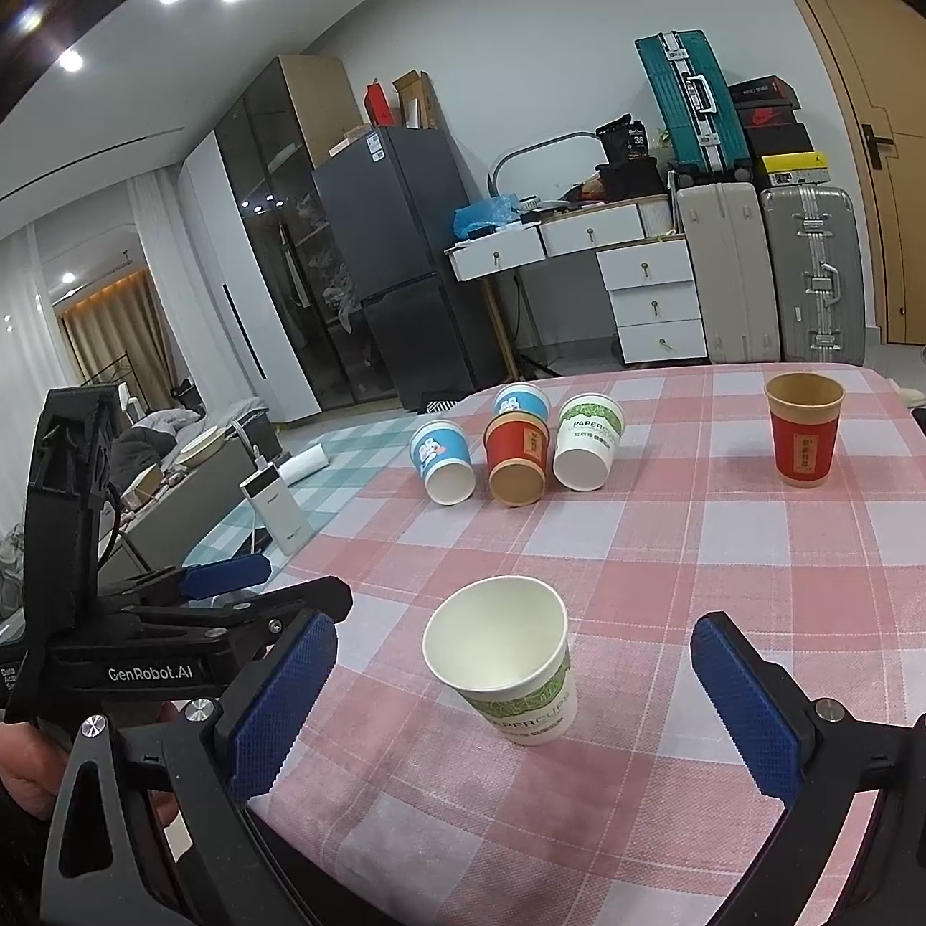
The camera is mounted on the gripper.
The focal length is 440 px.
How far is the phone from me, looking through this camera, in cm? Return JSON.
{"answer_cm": 76.9}
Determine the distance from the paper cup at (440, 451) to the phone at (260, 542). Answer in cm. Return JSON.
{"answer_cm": 52.9}
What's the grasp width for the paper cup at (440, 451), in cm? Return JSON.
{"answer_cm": 6.1}
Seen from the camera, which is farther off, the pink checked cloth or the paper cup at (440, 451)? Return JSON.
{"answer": "paper cup"}
